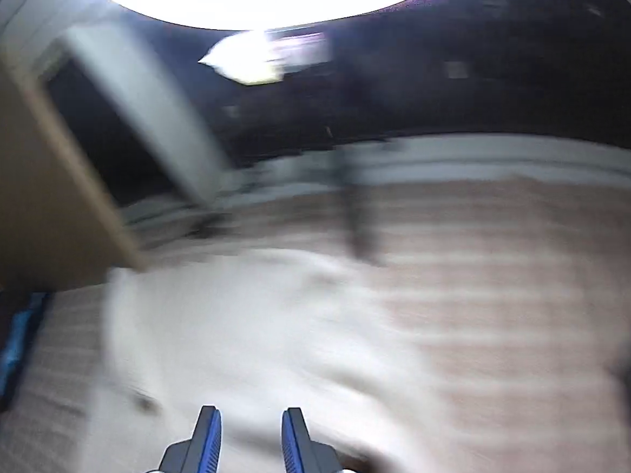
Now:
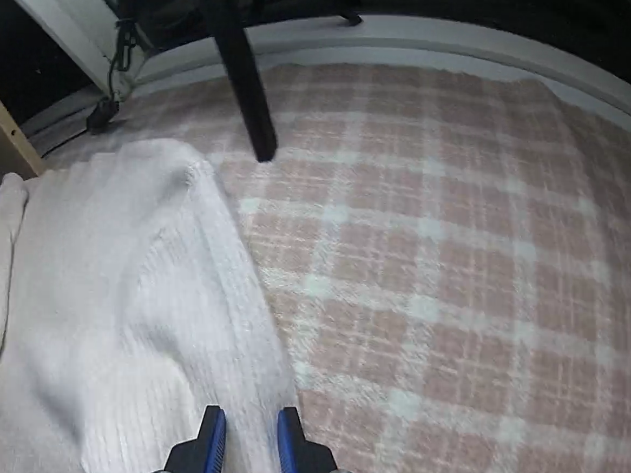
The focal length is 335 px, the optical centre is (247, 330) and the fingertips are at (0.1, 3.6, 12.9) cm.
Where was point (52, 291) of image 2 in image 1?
[213, 363]
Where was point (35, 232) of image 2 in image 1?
[172, 318]
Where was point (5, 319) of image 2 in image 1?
[167, 390]
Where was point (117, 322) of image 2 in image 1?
[306, 379]
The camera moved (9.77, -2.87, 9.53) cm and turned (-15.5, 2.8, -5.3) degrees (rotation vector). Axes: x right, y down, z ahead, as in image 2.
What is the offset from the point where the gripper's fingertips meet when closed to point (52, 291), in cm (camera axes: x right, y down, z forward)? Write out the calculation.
Match in image 1: (213, 363)
Lens distortion: too large to triangulate
Depth by eye ≈ 21.1 cm
Right of the camera ≈ -14.1 cm
Down from the camera ≈ -2.8 cm
From the fingertips = (right, down, depth) - fingertips = (-14.1, -2.8, 21.1) - (0.1, 3.6, 12.9) = (-14.2, -6.4, 8.2) cm
Would the fingertips close on that exact spot? no
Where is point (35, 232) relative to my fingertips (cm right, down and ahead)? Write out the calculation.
Match in image 1: (172, 318)
Lens distortion: too large to triangulate
Depth by eye ≈ 24.9 cm
Right of the camera ≈ -19.2 cm
Down from the camera ≈ -8.9 cm
From the fingertips = (right, down, depth) - fingertips = (-19.2, -8.9, 24.9) - (0.1, 3.6, 12.9) = (-19.3, -12.5, 12.0) cm
Would the fingertips close on that exact spot? no
